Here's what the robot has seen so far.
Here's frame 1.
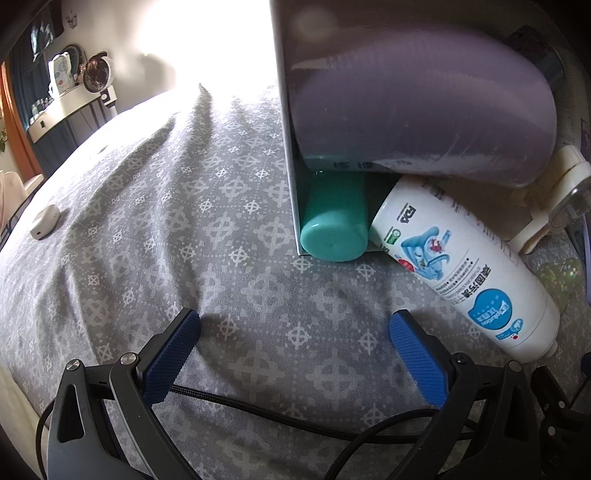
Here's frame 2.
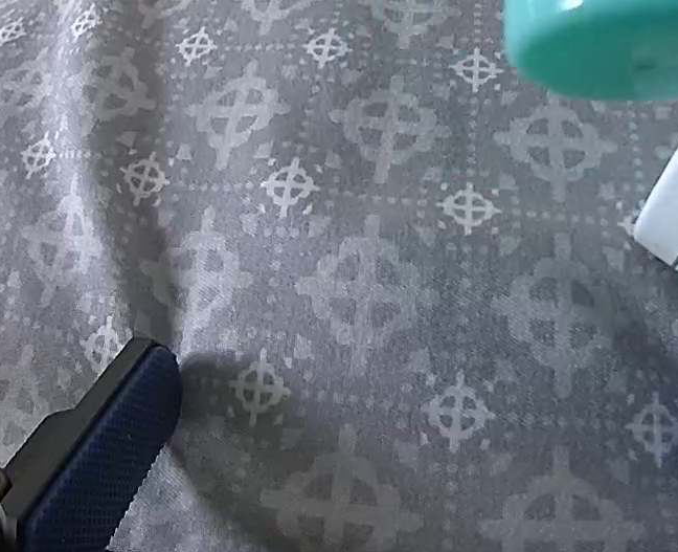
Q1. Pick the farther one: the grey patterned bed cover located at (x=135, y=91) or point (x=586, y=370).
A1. The grey patterned bed cover located at (x=135, y=91) is further away.

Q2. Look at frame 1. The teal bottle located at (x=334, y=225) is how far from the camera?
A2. Roughly 94 millimeters from the viewpoint.

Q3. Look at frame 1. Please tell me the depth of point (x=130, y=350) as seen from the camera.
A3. About 93 millimeters.

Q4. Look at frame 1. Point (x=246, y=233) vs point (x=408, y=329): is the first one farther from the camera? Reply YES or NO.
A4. YES.

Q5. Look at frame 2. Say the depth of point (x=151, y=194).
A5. Depth: 136 millimeters.

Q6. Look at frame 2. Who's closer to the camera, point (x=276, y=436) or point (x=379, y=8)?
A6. Pretty sure it's point (x=276, y=436).

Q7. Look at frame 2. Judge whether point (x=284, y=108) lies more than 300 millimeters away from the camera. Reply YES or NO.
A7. NO.

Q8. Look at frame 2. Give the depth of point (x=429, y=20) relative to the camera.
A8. About 148 millimeters from the camera.

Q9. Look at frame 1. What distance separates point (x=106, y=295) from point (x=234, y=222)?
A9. 103 millimeters

